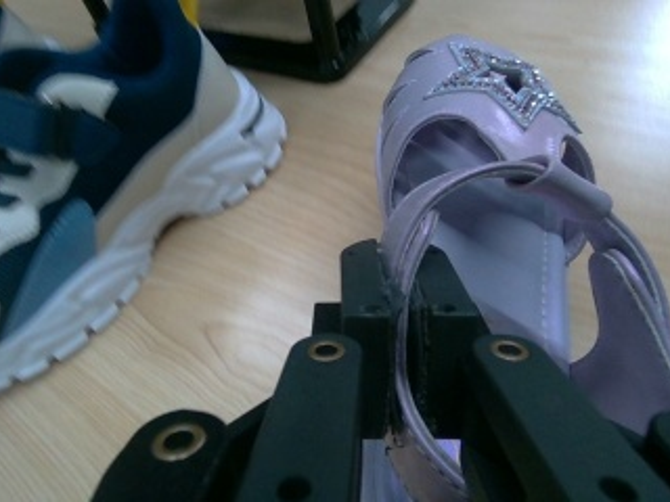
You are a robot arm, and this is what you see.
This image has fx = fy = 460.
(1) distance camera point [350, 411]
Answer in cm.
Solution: The depth is 5.7 centimeters.
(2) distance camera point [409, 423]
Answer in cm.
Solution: The depth is 8.0 centimeters.
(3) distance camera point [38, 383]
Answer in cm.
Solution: The depth is 20.9 centimeters.
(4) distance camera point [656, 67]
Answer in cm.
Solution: The depth is 26.5 centimeters.
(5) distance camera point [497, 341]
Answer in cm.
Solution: The depth is 7.2 centimeters.
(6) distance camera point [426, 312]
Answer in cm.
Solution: The depth is 7.6 centimeters.
